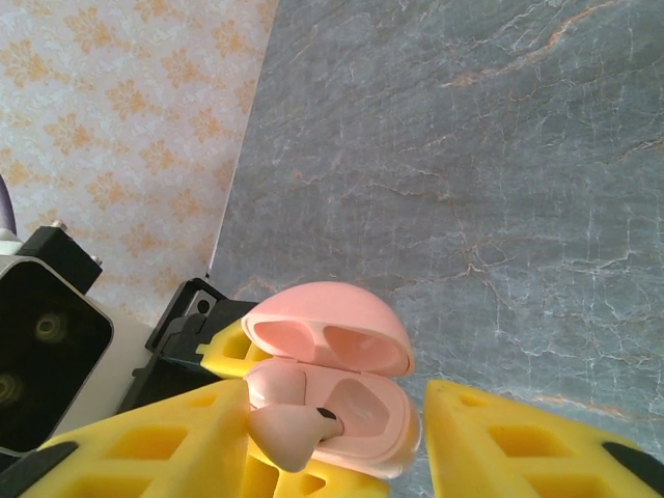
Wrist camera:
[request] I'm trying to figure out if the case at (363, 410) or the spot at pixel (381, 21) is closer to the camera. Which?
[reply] case at (363, 410)
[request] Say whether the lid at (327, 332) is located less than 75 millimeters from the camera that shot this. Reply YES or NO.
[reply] NO
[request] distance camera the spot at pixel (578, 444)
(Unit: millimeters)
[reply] 62
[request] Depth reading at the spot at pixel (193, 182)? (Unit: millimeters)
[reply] 698
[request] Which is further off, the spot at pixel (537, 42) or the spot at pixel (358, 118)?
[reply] spot at pixel (358, 118)
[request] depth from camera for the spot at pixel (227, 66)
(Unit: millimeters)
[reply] 672
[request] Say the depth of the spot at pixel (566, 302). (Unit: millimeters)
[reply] 268
